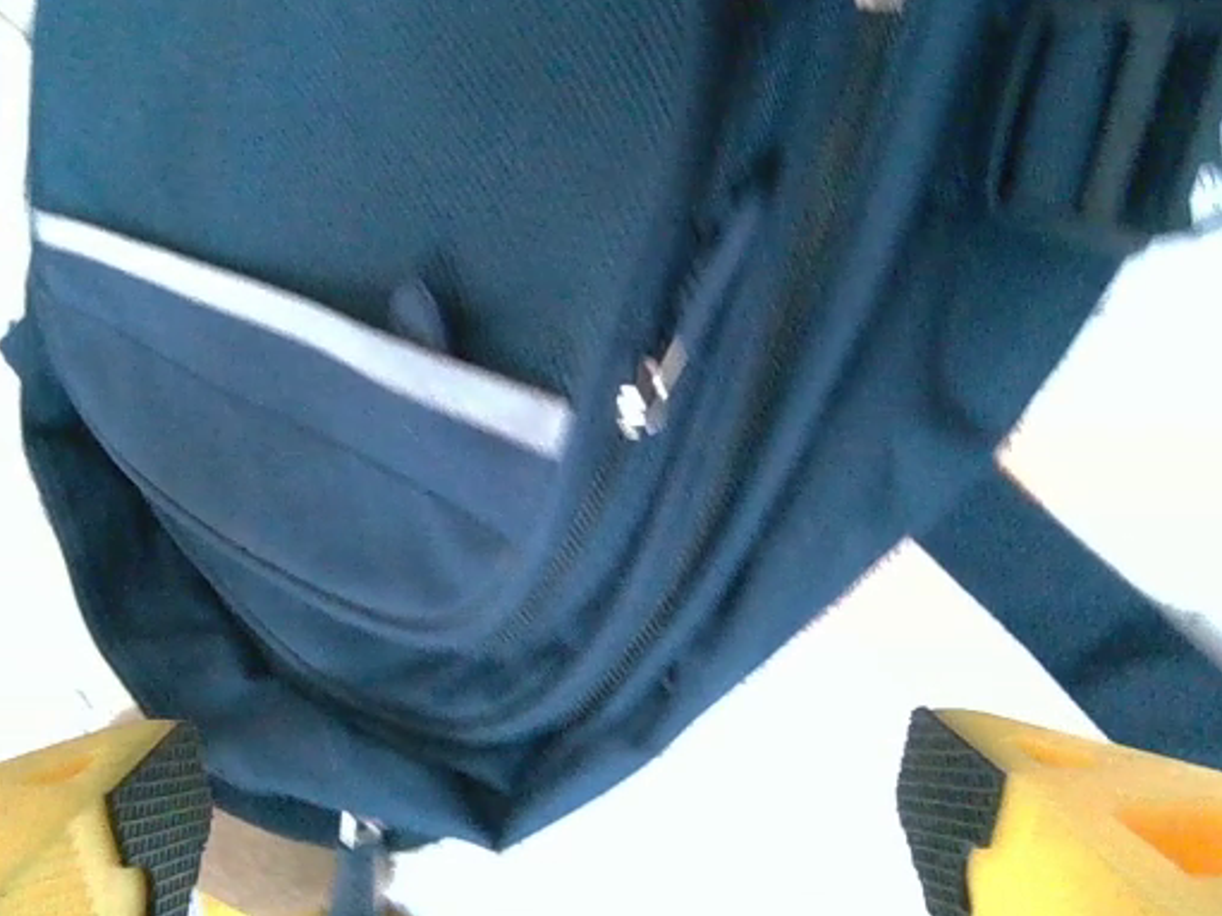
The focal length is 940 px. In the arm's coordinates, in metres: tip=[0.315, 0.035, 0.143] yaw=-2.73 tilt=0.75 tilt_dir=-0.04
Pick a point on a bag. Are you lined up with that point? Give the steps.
Bag: at (563, 247)
Spot straight below the gripper: (886, 541)
Offset right in the image ≈ -0.051 m
Offset up in the image ≈ 0.053 m
Image right, in the arm's axes = (cos(yaw), sin(yaw)) = (cos(-2.73), sin(-2.73)) = (-0.916, -0.400)
Image up, in the arm's axes = (-sin(yaw), cos(yaw)) = (0.400, -0.916)
Move = offset right × image right + offset up × image up = -0.051 × (-0.916, -0.400) + 0.053 × (0.400, -0.916) = (0.068, -0.028) m
Target = tip + move = (0.315, 0.035) + (0.068, -0.028) = (0.383, 0.007) m
Distance to move = √(0.068² + (-0.028)²) = 0.074 m
Lined up (within 0.02 m)? 0.074 ≥ 0.02, so no
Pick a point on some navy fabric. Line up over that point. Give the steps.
Navy fabric: at (1103, 642)
Spot straight below the gripper: (886, 541)
Offset right in the image ≈ 0.030 m
Offset up in the image ≈ -0.023 m
Image right, in the arm's axes = (cos(yaw), sin(yaw)) = (cos(-2.73), sin(-2.73)) = (-0.916, -0.400)
Image up, in the arm's axes = (-sin(yaw), cos(yaw)) = (0.400, -0.916)
Move = offset right × image right + offset up × image up = 0.030 × (-0.916, -0.400) + (-0.023) × (0.400, -0.916) = (-0.037, 0.009) m
Target = tip + move = (0.315, 0.035) + (-0.037, 0.009) = (0.278, 0.044) m
Distance to move = √((-0.037)² + 0.009²) = 0.038 m
Already lined up (within 0.02 m)? 0.038 ≥ 0.02, so no
